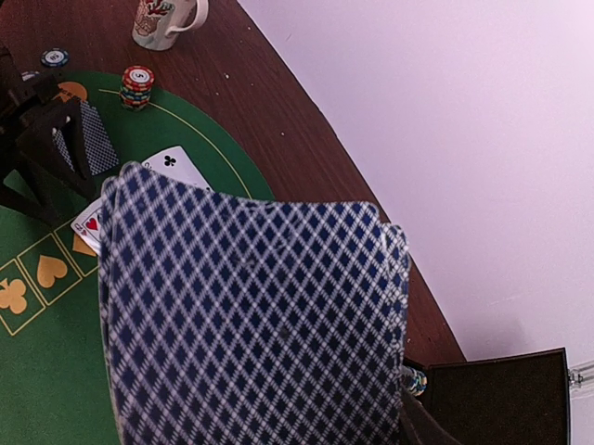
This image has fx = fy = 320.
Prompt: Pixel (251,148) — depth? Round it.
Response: 44 cm

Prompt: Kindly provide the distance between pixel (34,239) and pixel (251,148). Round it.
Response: 30 cm

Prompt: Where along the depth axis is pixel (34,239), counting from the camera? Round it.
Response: 22 cm

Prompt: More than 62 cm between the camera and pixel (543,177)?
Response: No

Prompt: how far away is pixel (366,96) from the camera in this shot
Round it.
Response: 53 cm

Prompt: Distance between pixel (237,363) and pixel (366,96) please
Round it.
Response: 56 cm

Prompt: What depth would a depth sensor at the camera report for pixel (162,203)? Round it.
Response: 5 cm

